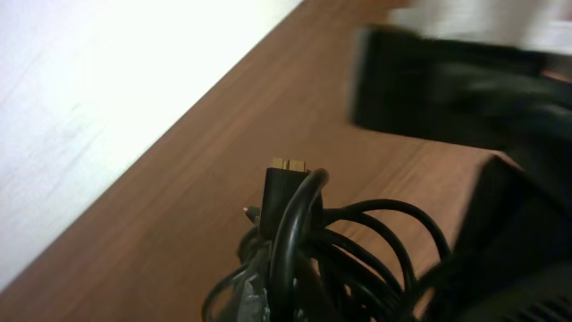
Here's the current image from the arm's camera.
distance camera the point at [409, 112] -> 6.1 cm, roughly.
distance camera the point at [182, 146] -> 54.8 cm, roughly.
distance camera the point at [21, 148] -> 42.7 cm, roughly.
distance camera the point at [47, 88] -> 41.4 cm, roughly.
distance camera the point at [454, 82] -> 5.8 cm, roughly.
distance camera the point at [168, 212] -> 48.3 cm, roughly.
